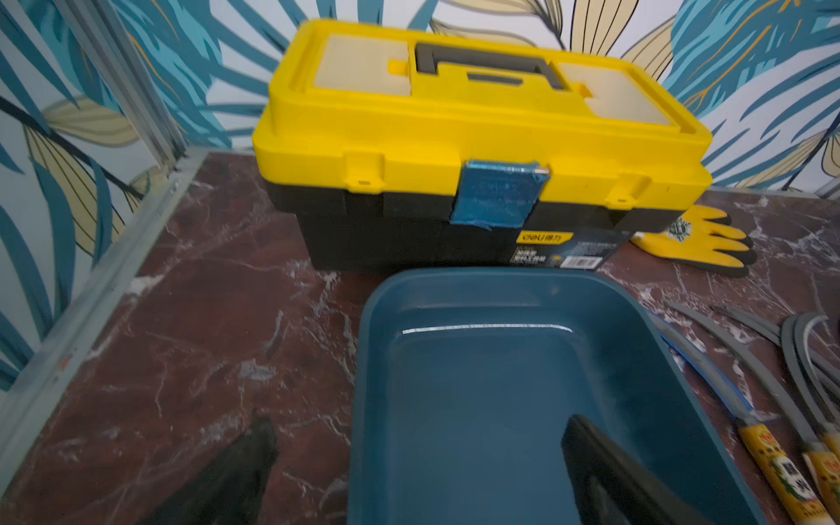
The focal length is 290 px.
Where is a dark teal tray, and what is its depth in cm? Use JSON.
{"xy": [491, 352], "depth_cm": 28.9}
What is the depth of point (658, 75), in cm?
40.4
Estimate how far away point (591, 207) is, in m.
0.24
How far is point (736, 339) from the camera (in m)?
0.34
